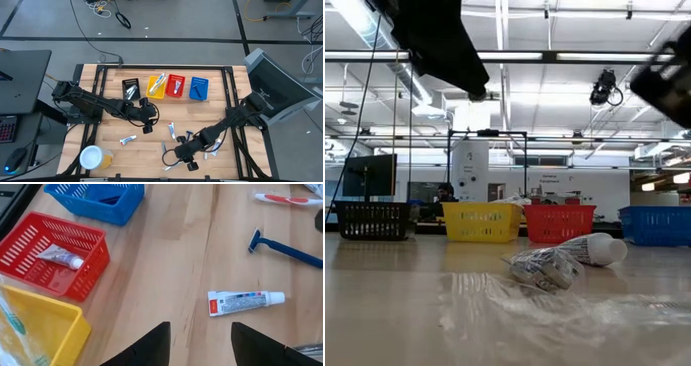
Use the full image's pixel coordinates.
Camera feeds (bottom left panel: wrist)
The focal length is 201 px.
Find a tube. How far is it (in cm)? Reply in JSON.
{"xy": [244, 301], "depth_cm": 26.9}
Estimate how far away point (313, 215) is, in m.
0.344
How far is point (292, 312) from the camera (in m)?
0.276
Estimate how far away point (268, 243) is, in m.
0.310
